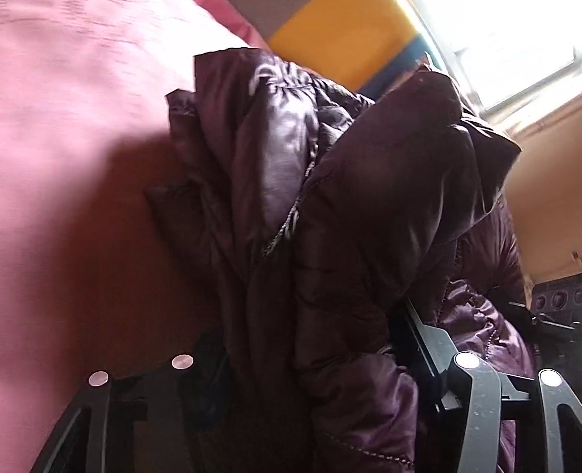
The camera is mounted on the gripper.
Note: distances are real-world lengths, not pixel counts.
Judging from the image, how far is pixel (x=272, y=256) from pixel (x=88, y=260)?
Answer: 84mm
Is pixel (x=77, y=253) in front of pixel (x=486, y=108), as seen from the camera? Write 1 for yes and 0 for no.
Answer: 1
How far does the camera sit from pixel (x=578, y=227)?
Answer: 1971mm
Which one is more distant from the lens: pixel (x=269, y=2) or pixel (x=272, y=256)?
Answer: Pixel (x=269, y=2)
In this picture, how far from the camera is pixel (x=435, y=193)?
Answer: 84mm
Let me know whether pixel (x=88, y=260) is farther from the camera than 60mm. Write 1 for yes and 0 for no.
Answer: 1
